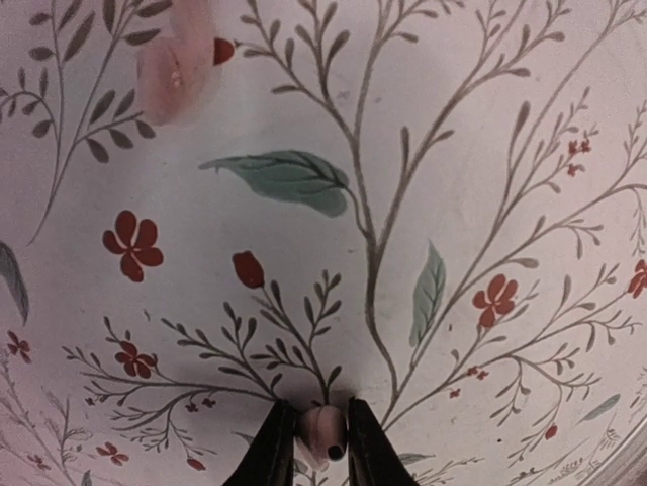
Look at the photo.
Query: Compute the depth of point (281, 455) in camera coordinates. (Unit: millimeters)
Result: approximately 71 millimeters
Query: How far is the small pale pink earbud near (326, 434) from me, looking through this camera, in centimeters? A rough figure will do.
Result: approximately 7 centimeters
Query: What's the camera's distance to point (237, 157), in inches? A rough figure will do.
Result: approximately 3 inches
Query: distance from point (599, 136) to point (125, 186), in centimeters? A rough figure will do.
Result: approximately 13 centimeters
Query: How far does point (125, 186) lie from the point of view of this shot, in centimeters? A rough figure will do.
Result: approximately 7 centimeters
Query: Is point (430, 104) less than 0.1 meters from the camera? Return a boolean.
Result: true
